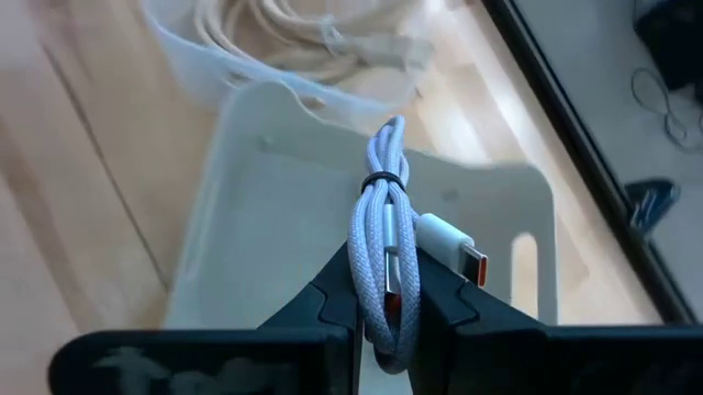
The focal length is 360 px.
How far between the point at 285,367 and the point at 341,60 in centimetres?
20.0

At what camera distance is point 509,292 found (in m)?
0.224

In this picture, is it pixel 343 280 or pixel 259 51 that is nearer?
pixel 343 280

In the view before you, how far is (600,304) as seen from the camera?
1.043 ft

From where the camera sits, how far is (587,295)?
1.032ft

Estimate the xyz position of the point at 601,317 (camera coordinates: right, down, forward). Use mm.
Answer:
(224, 109, 315)

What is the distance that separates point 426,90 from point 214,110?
174mm

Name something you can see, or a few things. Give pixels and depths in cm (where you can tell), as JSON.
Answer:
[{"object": "open grey bin", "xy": [254, 209], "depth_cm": 22.9}, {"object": "bundled grey USB cable", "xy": [388, 235]}]

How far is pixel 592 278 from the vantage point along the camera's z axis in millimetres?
322

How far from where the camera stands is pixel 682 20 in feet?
6.215

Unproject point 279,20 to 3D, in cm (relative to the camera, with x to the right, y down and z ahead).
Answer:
(-4.3, -10.9, 22.3)

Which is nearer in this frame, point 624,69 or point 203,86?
point 203,86

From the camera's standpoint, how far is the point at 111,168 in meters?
0.209

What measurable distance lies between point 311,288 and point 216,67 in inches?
5.57

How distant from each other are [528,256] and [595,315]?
3.69 inches

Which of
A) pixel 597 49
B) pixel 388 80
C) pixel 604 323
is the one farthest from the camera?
pixel 597 49

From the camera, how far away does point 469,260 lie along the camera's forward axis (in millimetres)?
90

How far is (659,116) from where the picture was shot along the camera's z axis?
1951 millimetres
